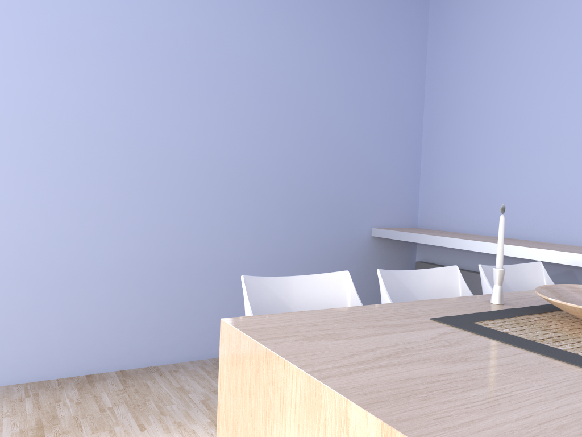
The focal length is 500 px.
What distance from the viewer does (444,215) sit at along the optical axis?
3.77m

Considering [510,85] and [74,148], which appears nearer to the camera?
[74,148]

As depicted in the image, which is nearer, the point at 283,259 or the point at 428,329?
the point at 428,329

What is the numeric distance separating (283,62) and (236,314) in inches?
66.5

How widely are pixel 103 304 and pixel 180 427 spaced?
947 millimetres

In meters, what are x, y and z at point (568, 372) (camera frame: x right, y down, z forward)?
(0.58, 0.32, 1.06)

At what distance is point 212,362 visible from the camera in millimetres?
3154

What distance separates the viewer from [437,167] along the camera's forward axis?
151 inches

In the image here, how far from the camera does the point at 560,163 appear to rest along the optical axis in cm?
299

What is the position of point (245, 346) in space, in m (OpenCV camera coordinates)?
(-0.11, 0.32, 1.25)

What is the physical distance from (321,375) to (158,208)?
2213 mm

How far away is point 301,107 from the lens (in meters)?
3.43

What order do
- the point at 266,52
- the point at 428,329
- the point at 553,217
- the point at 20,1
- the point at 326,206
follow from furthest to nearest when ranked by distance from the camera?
1. the point at 326,206
2. the point at 266,52
3. the point at 553,217
4. the point at 20,1
5. the point at 428,329

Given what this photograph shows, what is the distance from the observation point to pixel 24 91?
2613mm

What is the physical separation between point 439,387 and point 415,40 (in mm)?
3460

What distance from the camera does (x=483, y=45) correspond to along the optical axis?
137 inches

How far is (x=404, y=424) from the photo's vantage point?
2.58 ft

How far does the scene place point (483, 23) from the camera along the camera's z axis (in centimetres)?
348

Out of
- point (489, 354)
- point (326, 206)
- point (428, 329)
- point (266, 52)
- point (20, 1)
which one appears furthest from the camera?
point (326, 206)

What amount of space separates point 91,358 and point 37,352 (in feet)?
0.93

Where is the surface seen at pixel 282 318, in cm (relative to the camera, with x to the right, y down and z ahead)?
(-2, 28, 141)

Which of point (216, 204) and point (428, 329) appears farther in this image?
point (216, 204)

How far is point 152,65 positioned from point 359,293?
2135mm
